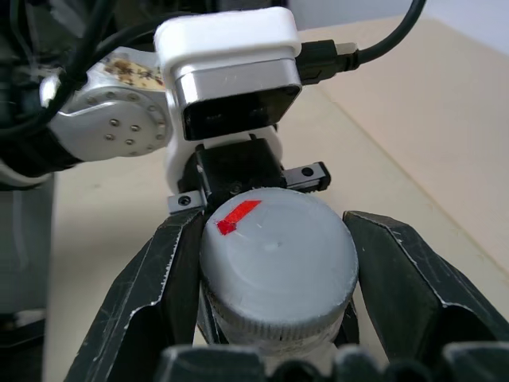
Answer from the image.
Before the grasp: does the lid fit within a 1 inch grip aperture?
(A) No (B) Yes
(A)
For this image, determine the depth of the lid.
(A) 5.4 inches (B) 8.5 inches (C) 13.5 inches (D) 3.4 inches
(D)
